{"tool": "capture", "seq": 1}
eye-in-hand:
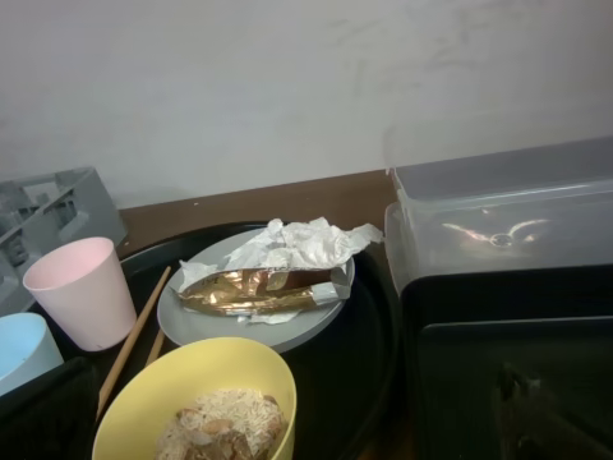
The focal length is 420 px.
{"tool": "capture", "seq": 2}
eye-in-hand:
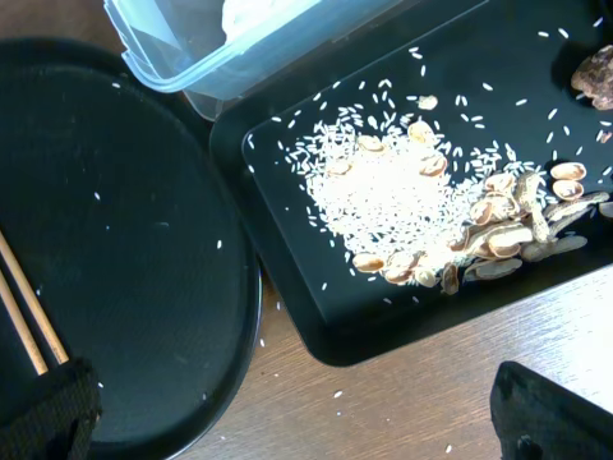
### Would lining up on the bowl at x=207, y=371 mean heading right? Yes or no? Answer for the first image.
No.

